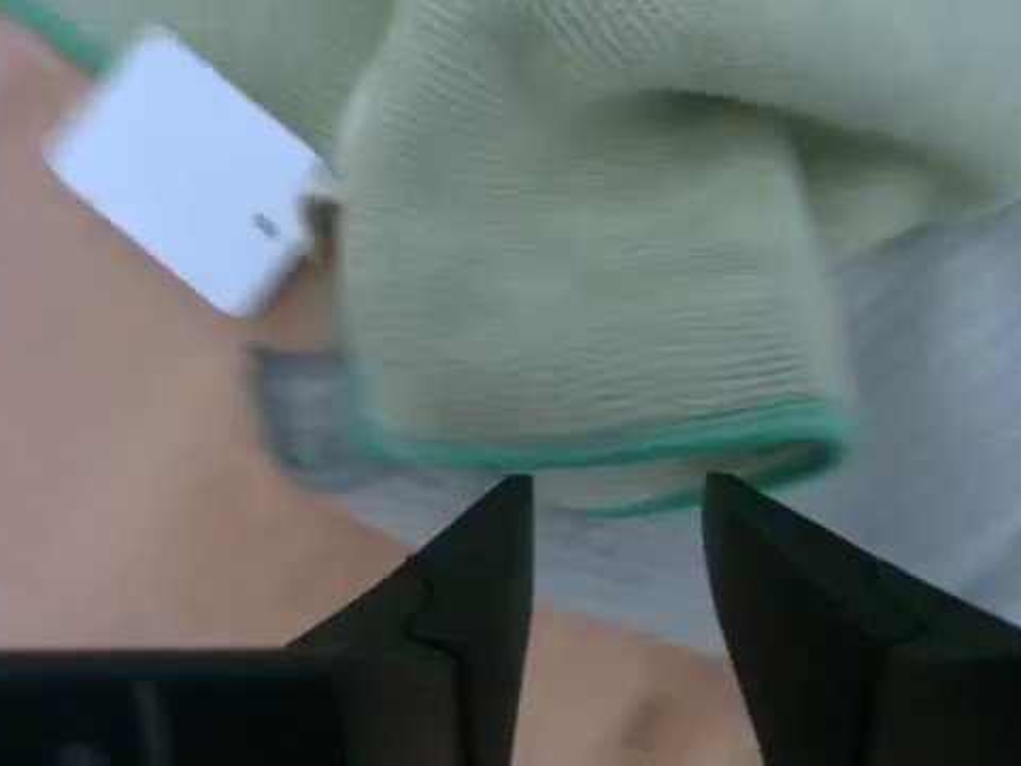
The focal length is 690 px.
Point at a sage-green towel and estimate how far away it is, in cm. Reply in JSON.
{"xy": [617, 160], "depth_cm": 12.4}
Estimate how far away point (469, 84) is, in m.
0.119
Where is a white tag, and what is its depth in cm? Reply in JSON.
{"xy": [177, 158], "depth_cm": 13.5}
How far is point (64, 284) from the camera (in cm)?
13.4
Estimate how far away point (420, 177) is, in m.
0.125
